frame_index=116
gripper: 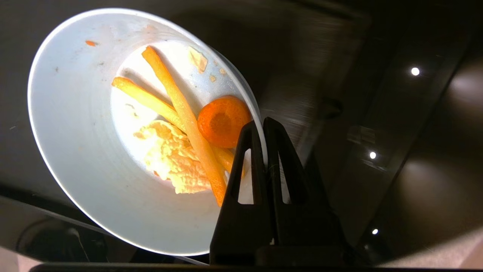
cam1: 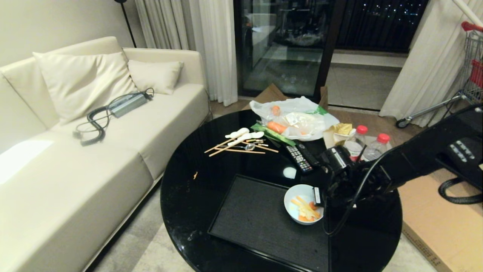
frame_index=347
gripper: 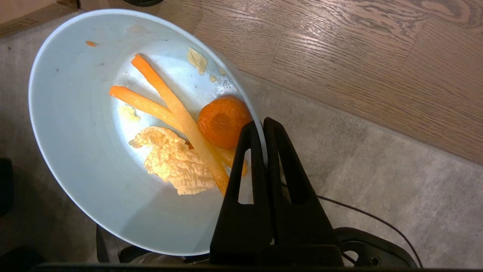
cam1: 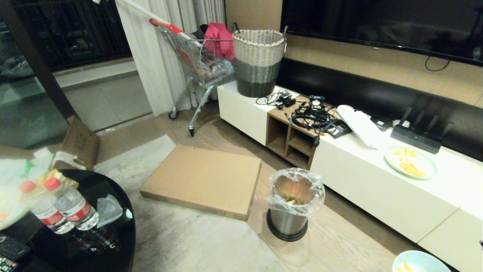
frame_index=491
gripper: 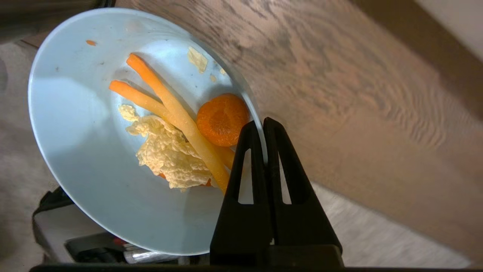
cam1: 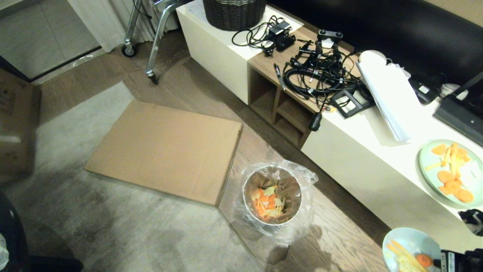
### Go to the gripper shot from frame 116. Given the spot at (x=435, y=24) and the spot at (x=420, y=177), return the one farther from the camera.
The spot at (x=420, y=177)

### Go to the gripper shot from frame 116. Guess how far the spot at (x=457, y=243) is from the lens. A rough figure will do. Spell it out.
Twenty-two centimetres

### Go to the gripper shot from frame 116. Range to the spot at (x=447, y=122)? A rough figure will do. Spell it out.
Nineteen centimetres

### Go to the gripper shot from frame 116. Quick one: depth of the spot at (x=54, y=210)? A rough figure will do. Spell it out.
Twenty-five centimetres

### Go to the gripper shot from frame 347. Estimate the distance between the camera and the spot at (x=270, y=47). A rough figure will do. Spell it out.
Sixty-five centimetres

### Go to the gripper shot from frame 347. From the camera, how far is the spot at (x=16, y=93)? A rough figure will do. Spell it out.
Eighty-one centimetres

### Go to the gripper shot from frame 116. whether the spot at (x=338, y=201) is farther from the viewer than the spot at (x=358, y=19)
Yes

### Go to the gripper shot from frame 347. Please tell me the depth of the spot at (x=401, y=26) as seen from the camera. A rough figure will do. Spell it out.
Fifty-nine centimetres

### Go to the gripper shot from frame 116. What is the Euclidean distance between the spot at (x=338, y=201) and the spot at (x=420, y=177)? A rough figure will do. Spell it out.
Seven centimetres

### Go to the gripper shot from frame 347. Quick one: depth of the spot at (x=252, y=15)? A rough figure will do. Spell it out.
Sixty-four centimetres

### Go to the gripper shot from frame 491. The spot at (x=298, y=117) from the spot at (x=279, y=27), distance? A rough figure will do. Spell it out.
Twenty-four centimetres

